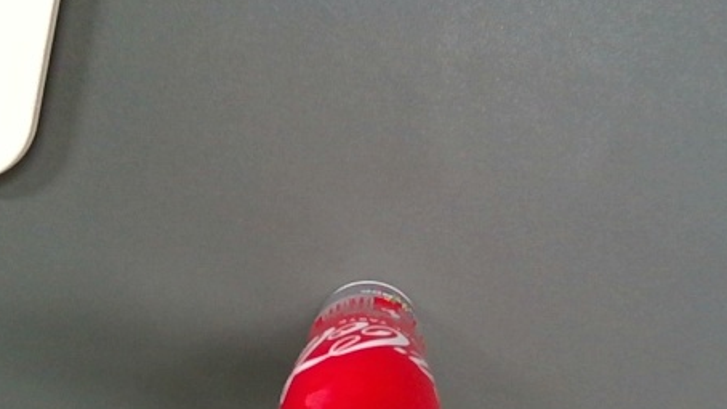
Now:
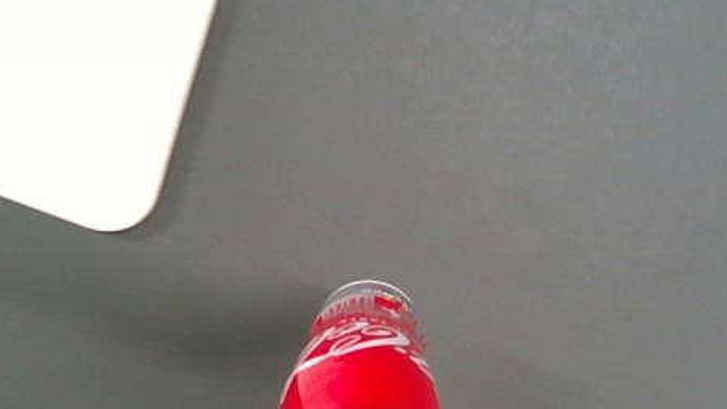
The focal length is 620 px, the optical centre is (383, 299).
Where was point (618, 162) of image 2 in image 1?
[713, 22]
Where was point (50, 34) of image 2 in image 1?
out of view
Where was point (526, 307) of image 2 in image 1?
[593, 245]
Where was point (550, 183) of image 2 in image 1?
[617, 60]
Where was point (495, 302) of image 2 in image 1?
[549, 241]
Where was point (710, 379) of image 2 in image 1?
out of view
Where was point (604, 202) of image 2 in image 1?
[696, 84]
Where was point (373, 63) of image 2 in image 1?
out of view
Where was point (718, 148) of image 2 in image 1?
out of view
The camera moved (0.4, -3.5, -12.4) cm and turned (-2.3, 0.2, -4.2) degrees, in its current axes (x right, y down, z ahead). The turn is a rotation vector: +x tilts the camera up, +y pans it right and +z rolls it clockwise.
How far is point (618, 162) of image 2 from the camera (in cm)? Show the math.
In image 1: (713, 22)
Lens distortion: small
Without the rotation = (713, 22) rotated by (2.3, -0.2, 4.2) degrees = (737, 18)
Parallax in y = 18 − 162 = -144 px
Pixels from centre = 18 − 299 = -281 px
Depth = (focal length × move down − pixels from centre × move ahead) / parallax = (620 × (-3.5) − (-281) × (-12.4)) / (-144) = (-2170 − 3484.4) / (-144) = -5654.4 / (-144) = 39.3 cm
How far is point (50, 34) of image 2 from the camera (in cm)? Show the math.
In image 1: out of view, so can't triangulate
Estimated depth ≈ 35.8 cm
